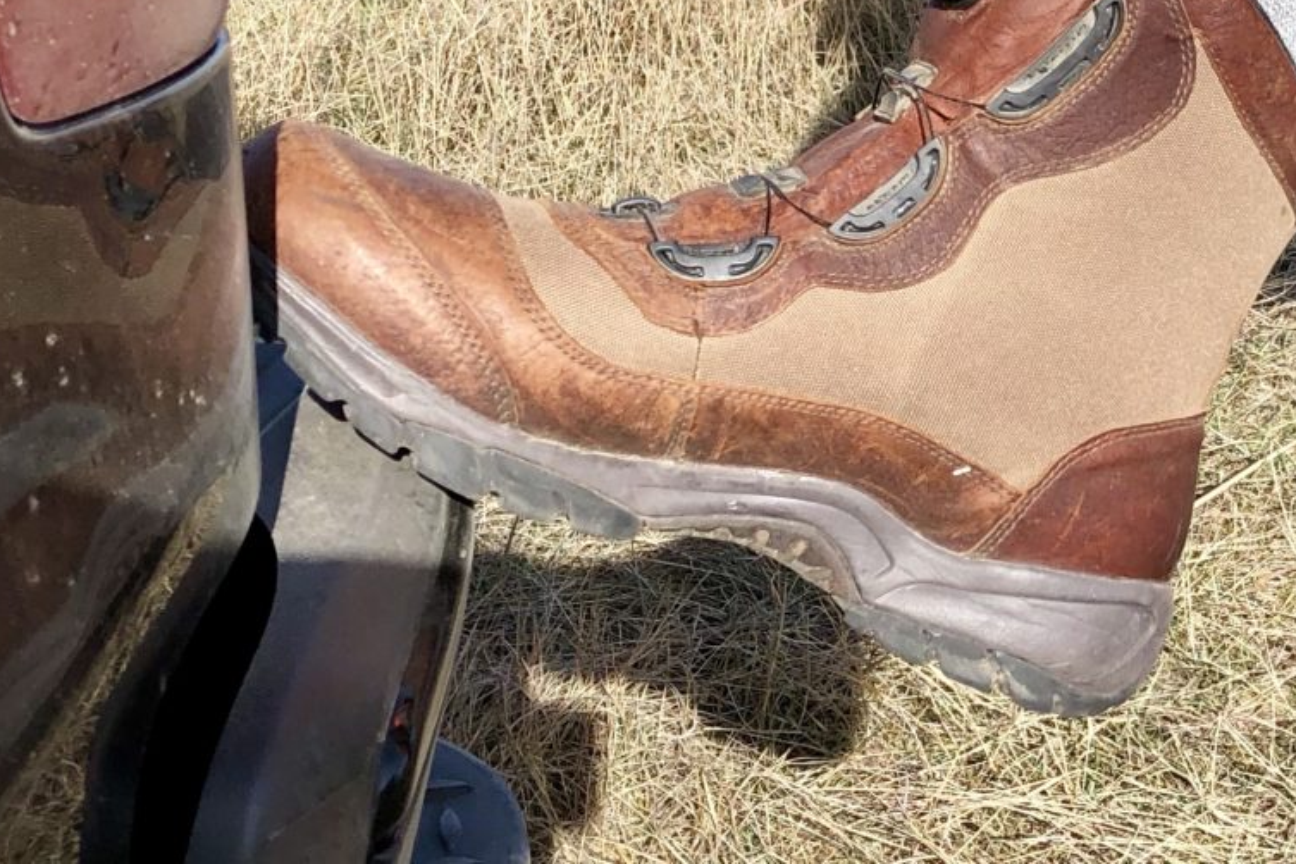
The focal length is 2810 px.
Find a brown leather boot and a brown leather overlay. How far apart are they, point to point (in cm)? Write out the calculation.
Brown leather boot: at (873, 300), depth: about 87.1 cm
Brown leather overlay: at (530, 362), depth: about 83.4 cm
Gap across the image: about 10.5 cm
Depth gap = 87.1 - 83.4 = 3.7 cm
Distance = sqrt(gap across the image^2 + depth gap^2) = sqrt(10.5^2 + 3.7^2) = 11.1 cm
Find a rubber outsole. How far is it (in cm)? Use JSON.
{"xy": [768, 517], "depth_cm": 87.2}
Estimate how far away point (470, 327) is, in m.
0.827
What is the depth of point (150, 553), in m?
0.636
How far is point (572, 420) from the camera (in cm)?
84.1
